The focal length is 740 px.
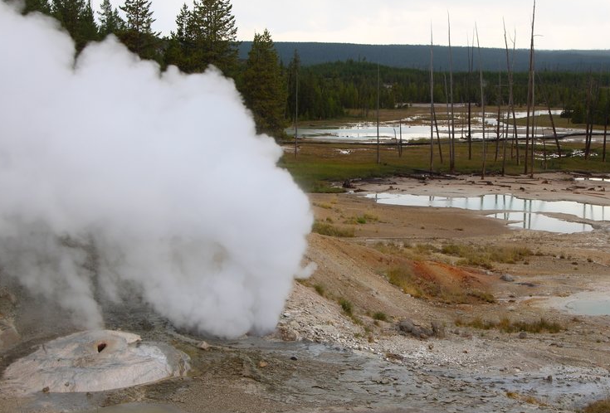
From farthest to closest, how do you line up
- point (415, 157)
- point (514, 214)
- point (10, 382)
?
point (415, 157) > point (514, 214) > point (10, 382)

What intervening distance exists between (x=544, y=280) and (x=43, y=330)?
51.8 ft

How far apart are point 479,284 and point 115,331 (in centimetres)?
1273

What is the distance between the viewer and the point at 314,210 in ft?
119

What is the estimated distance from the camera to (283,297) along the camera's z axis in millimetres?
13756

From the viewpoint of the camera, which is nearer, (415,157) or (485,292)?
(485,292)

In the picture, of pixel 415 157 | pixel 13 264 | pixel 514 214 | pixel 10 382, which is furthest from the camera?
pixel 415 157

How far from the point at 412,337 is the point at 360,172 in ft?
139

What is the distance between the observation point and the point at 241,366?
449 inches

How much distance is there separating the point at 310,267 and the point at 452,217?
70.0 ft

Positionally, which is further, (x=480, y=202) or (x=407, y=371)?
(x=480, y=202)

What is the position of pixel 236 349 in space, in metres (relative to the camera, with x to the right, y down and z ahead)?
(-1.11, 2.34, 12.16)

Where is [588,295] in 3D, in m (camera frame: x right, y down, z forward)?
(7.90, 2.49, 20.63)

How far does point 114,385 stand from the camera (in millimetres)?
10415

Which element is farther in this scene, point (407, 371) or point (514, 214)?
point (514, 214)

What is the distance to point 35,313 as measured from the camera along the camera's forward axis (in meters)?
12.4

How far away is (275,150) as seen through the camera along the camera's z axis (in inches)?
570

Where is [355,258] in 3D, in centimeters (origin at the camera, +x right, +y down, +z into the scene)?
(145, 148, 2117)

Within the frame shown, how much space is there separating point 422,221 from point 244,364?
2541 cm

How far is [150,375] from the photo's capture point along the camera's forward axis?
10.8 m

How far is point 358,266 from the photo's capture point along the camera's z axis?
795 inches

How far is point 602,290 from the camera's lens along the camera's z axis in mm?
21260

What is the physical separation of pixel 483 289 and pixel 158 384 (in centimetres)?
1292
